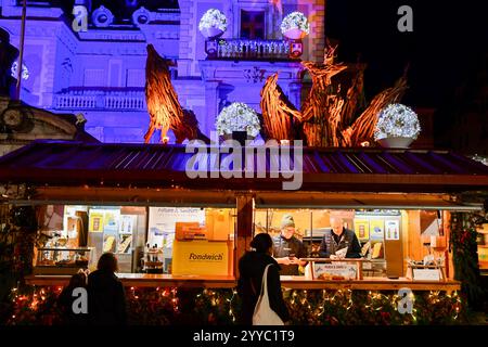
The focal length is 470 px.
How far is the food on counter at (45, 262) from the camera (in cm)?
982.0
